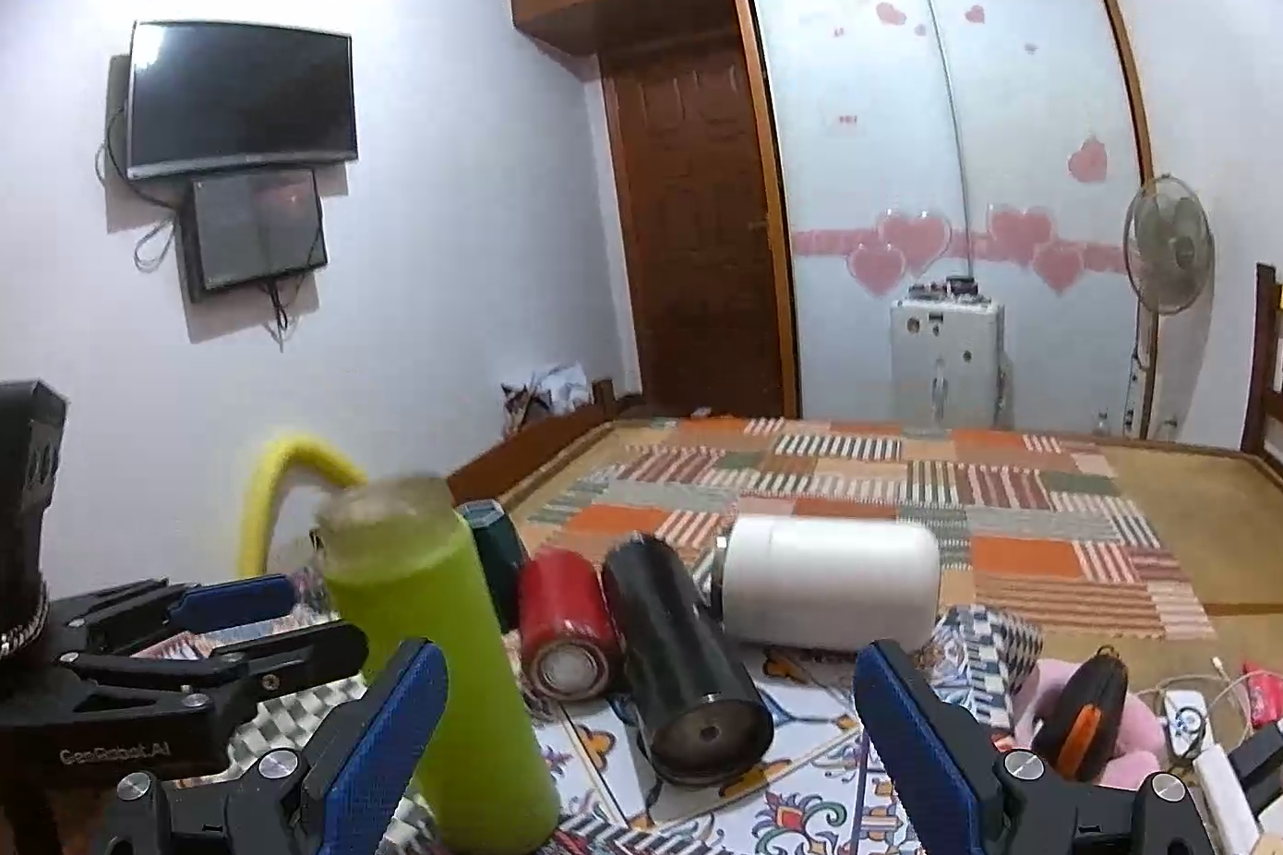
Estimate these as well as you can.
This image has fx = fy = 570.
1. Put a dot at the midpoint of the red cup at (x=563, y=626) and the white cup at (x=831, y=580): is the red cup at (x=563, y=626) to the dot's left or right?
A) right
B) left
B
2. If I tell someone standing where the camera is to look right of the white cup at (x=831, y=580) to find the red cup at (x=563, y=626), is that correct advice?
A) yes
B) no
B
